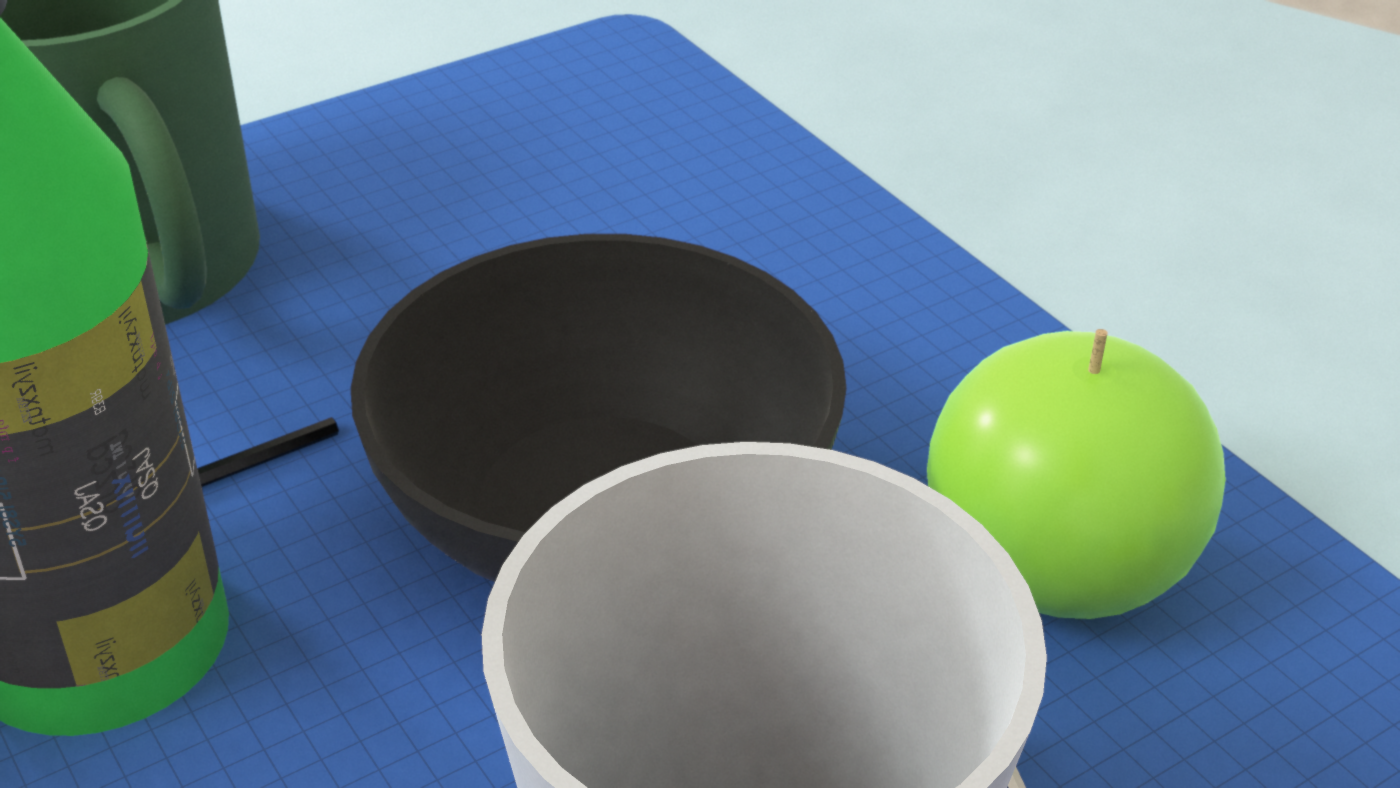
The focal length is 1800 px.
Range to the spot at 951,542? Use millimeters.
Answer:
287 millimeters
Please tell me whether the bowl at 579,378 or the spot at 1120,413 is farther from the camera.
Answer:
The bowl at 579,378
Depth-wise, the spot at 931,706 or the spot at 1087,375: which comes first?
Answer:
The spot at 931,706
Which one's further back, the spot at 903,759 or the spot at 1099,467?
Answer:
The spot at 1099,467
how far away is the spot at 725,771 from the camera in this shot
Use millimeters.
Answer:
335 millimeters
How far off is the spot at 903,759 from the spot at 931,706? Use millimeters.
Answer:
16 millimeters
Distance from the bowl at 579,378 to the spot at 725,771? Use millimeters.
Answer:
142 millimeters
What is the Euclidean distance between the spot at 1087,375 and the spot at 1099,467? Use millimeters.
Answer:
22 millimeters
